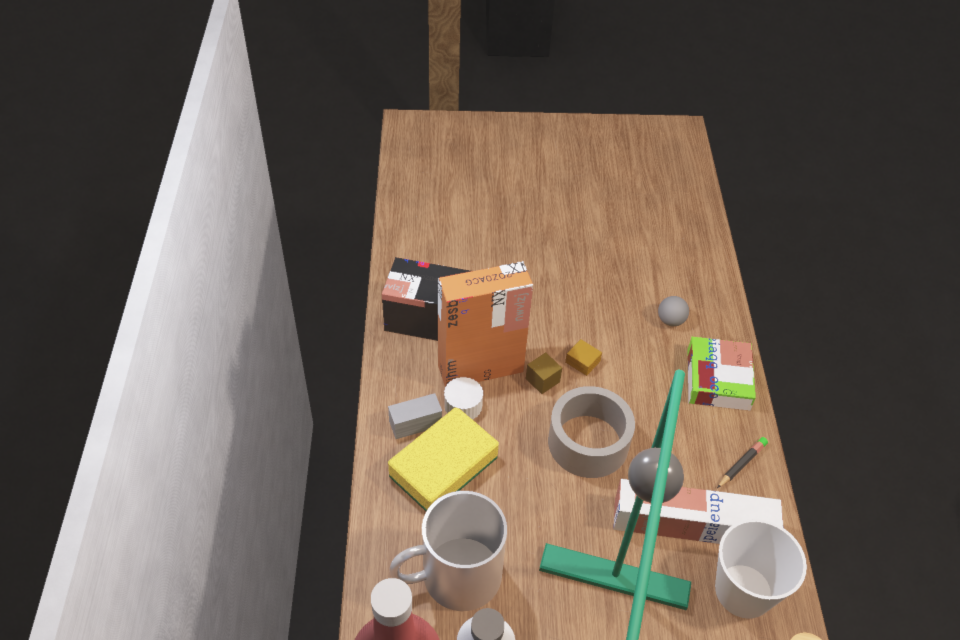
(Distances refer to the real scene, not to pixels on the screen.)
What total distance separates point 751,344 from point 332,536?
1152 mm

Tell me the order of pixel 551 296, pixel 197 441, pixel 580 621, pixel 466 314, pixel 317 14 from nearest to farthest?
1. pixel 580 621
2. pixel 466 314
3. pixel 197 441
4. pixel 551 296
5. pixel 317 14

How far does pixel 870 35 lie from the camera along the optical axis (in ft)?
10.889

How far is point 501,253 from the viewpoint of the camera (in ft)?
4.444

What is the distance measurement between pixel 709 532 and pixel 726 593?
0.257ft

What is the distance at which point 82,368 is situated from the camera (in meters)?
2.333

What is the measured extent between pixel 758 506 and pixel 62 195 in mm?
2257

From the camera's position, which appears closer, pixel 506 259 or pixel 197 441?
pixel 197 441

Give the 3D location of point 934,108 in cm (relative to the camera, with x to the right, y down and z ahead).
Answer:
(142.8, -66.5, 307.7)

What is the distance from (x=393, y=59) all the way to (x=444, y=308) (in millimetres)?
2220

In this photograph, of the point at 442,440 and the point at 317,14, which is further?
the point at 317,14

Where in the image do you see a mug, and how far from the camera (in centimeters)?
(459, 542), 107.1 centimeters

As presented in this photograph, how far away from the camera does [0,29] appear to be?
3.179 m

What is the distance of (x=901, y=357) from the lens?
243.6 centimetres

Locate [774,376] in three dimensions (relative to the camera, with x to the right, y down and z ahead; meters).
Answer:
(0.717, 0.138, 2.385)

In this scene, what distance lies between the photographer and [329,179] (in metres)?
2.778

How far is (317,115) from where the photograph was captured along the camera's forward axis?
2.956m

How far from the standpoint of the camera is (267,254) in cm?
166.1
